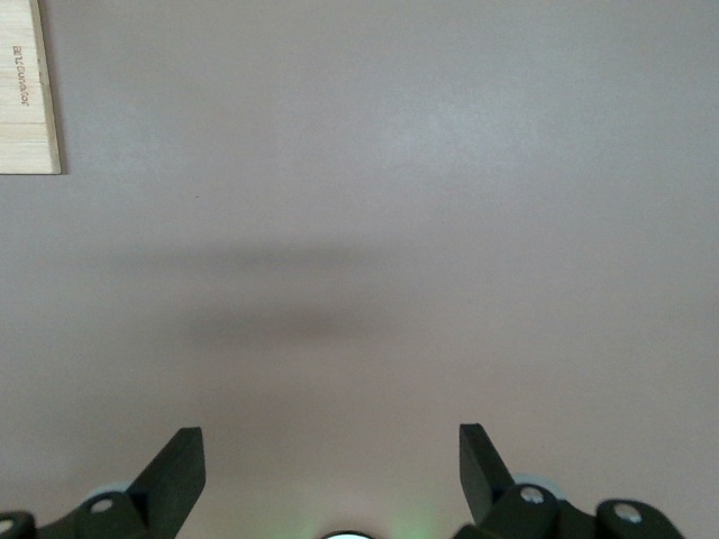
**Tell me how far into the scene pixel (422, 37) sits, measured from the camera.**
It's about 20.9 inches away.

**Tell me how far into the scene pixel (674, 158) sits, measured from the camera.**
It's about 21.5 inches away.

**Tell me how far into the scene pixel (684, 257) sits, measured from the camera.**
It's about 22.5 inches away.

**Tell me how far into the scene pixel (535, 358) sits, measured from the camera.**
It's about 24.0 inches away.

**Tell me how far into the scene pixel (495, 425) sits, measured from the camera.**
It's about 24.9 inches away.

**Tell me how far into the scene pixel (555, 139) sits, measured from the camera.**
It's about 21.6 inches away.

